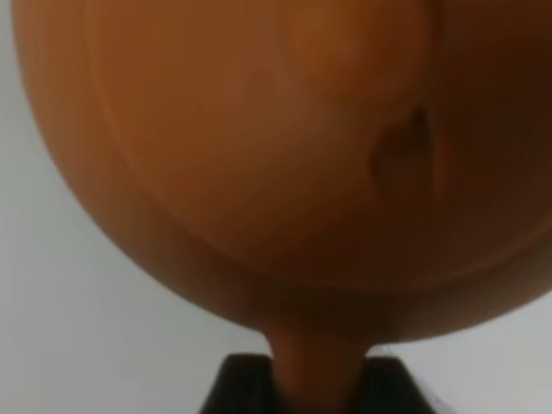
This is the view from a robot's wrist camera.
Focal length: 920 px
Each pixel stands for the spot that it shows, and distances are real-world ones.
| direct distance the point at [155, 104]–the point at [54, 64] | 12mm. |
| the point at [54, 64] vs the point at [184, 381] farther | The point at [184, 381]. |
| spatial distance the point at [239, 402] to the point at [520, 265] | 35mm. |
| Euclidean distance the point at [280, 378] to the point at [52, 234] | 318mm. |
| estimated depth of the point at [52, 234] | 409mm. |
| the point at [520, 265] depth from viewpoint | 102mm. |
